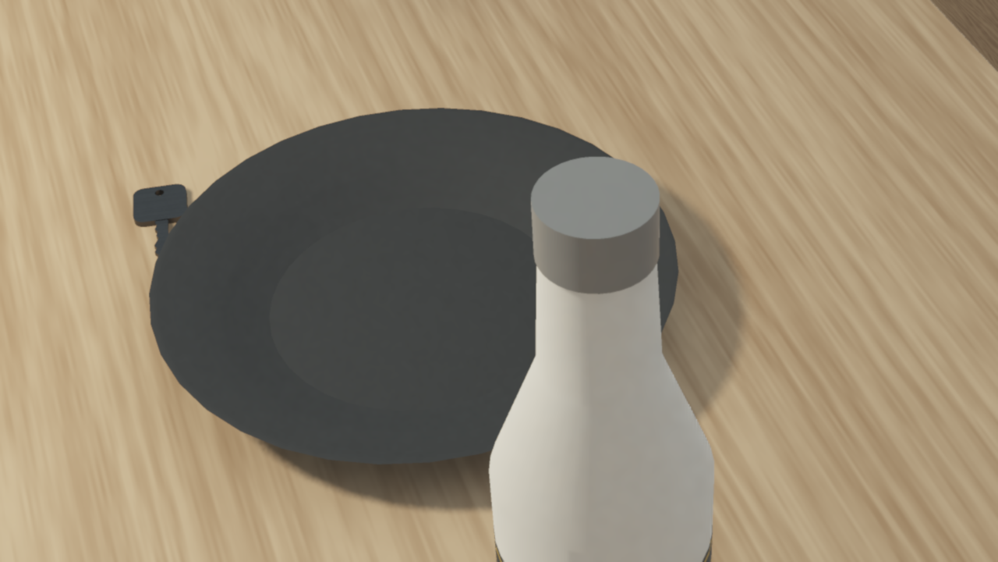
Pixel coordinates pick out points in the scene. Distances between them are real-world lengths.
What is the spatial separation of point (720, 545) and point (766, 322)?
11.5cm

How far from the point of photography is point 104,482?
68.2 centimetres

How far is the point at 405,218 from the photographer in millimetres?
779

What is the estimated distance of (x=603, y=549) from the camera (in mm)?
468

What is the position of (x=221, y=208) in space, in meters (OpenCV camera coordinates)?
(-0.116, -0.030, 0.766)

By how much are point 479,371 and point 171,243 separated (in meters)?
0.140

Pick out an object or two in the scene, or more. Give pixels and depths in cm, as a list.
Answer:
- bottle (599, 390): 44.9 cm
- key (159, 209): 79.4 cm

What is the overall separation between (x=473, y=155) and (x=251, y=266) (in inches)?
4.30

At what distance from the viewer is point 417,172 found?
0.792 meters

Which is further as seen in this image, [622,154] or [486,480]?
[622,154]

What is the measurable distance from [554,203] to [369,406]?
28.6 cm

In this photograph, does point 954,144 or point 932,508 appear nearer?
point 932,508

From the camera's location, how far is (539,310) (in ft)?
1.466

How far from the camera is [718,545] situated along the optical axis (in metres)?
0.644

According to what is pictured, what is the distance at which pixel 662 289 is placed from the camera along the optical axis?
2.332ft

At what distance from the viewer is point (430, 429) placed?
0.678m

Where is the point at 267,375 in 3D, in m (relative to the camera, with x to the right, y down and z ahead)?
(-0.089, 0.036, 0.707)

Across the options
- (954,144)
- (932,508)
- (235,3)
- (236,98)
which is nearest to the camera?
(932,508)
